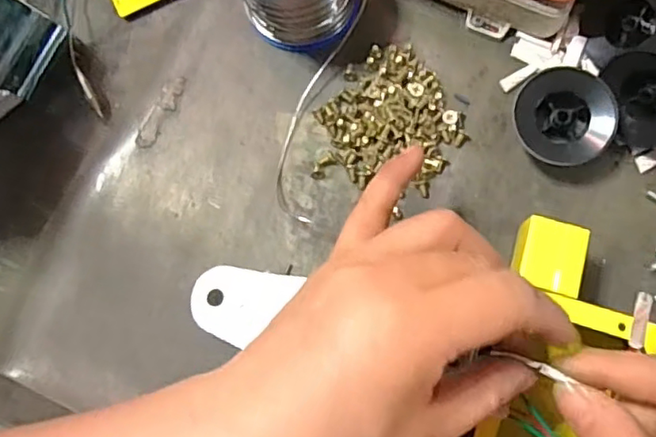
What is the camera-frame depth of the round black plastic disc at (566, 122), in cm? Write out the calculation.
Edge pixels: (513, 117), (618, 117)
Physical size parallel to the image plane ≈ 5.4 cm
Size in the image = 618 - 513 = 105 px
Focal length ≈ 590 px
Distance from the camera = focal length * physical size / size in the image = 590 * 5.4 / 105 = 30.3 cm
